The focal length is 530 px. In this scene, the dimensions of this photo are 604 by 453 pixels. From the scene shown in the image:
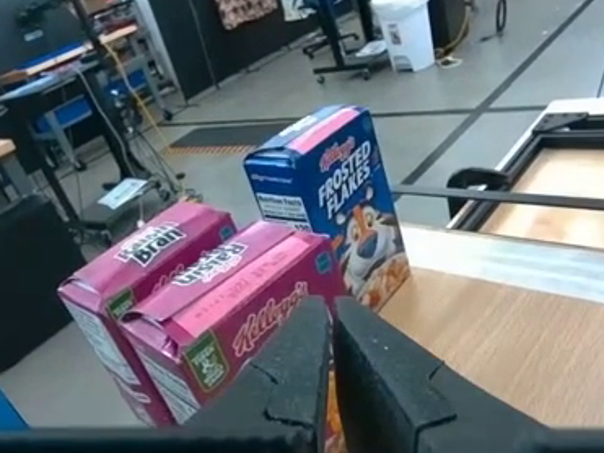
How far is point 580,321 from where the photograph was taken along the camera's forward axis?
0.28 m

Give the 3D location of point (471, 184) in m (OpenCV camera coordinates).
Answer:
(0.221, -0.054, 0.699)

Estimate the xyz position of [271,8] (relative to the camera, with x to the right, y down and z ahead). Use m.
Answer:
(-0.339, -2.342, 5.667)

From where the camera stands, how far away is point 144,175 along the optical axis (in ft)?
11.54

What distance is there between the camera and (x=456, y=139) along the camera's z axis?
2.99 metres

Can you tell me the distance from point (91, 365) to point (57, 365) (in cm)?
19.5

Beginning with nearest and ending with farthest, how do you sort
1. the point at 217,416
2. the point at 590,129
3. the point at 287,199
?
the point at 217,416 → the point at 287,199 → the point at 590,129

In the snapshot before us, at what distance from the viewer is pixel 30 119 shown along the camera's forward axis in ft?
9.73

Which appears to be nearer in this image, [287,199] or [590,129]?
[287,199]

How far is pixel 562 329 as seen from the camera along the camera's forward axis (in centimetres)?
28.2

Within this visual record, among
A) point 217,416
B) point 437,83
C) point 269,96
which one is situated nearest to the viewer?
point 217,416

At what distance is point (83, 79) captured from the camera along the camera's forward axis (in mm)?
2987

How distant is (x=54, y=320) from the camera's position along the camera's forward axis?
7.855 feet

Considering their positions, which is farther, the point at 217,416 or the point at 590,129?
the point at 590,129

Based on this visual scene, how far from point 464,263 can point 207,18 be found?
5521 mm

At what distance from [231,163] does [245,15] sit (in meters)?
2.54

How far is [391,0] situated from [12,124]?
2825 mm

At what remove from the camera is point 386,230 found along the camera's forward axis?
0.33 meters

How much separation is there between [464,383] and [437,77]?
4.20m

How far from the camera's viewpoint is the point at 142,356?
0.615 feet

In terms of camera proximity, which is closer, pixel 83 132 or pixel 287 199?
pixel 287 199

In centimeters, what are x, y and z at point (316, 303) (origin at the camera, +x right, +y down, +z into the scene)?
(0.3, 1.5, 10.1)

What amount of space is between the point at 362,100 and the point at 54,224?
2507mm
